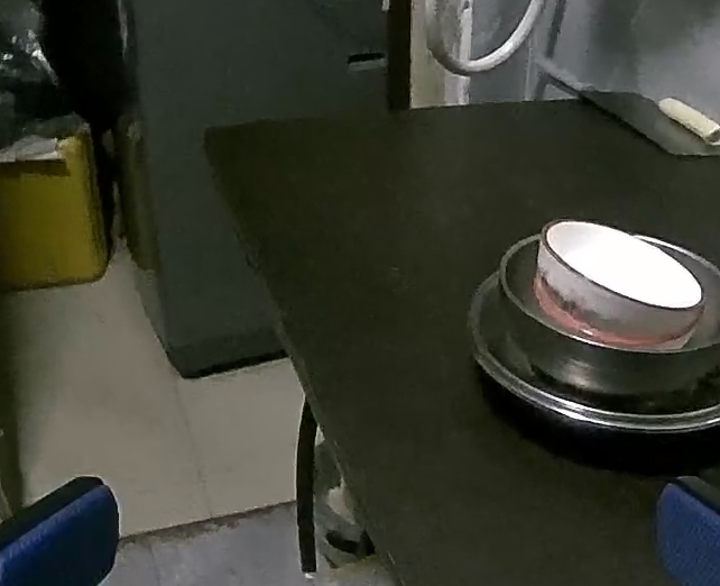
From point column 518, row 549, how far is point column 615, row 329? I need it in mm. Number only.
113
Estimate depth: point column 27, row 87. I need it in mm. Number only.
1765
what depth is point column 529, row 474 at
I need it in mm. Number only.
375
how far away is point column 529, row 474 from point column 131, row 97
I need it in mm. Number only.
1234
Give me the depth of point column 551, row 208. I need it in mm. Number only.
624
distance from point column 551, row 208 to point column 27, row 87? I need it in mm. Number only.
1510
Quick one: point column 131, row 97 or point column 518, row 549, which is farther out from the camera?
point column 131, row 97
